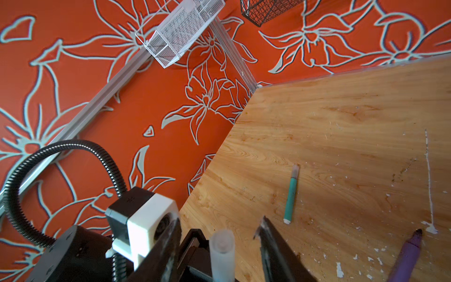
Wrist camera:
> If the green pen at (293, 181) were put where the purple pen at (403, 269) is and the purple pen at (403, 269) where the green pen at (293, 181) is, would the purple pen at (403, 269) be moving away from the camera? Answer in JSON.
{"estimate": "yes"}
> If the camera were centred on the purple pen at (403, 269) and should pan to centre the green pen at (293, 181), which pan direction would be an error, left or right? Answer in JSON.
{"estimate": "right"}
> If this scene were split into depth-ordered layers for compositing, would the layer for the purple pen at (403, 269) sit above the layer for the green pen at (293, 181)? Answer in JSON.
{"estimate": "yes"}
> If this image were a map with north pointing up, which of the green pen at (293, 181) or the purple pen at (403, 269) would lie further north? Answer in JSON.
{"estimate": "the green pen"}
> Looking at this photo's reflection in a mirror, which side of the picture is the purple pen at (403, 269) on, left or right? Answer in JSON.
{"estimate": "left"}
